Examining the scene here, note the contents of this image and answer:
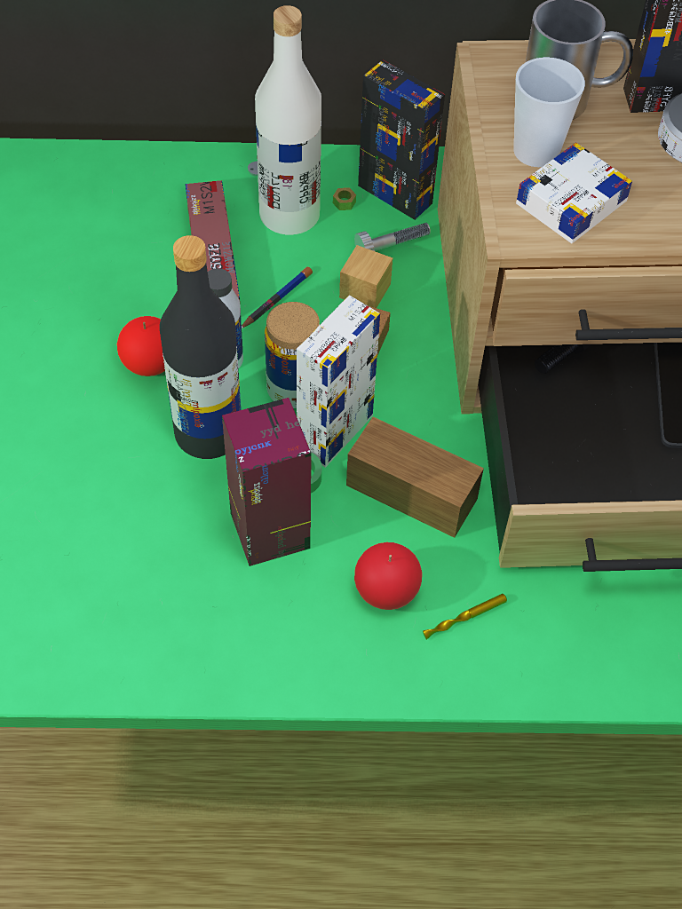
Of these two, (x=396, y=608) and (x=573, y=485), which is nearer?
(x=396, y=608)

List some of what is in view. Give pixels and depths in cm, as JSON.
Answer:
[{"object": "bottle", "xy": [199, 355], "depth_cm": 131.9}]

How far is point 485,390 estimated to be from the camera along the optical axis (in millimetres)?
1471

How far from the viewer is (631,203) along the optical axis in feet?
4.410

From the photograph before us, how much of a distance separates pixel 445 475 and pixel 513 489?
0.085 metres

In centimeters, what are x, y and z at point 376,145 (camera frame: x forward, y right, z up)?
(162.8, 4.4, 37.7)

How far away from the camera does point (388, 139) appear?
1606 millimetres

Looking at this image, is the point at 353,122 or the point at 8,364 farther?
the point at 353,122

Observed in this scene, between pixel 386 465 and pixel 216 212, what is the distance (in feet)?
1.413

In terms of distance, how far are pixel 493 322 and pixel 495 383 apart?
0.212ft

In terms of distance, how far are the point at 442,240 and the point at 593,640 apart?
550 millimetres

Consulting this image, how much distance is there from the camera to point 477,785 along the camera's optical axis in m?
2.094

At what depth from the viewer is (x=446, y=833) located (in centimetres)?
205.1

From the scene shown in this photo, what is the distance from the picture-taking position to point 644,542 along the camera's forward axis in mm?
1360

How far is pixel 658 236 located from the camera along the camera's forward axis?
4.332 feet

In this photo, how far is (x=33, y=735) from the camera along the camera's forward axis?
2122 millimetres

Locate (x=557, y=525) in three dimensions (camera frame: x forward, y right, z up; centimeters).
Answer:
(132.1, 21.4, -7.0)

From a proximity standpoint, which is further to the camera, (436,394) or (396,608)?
(436,394)
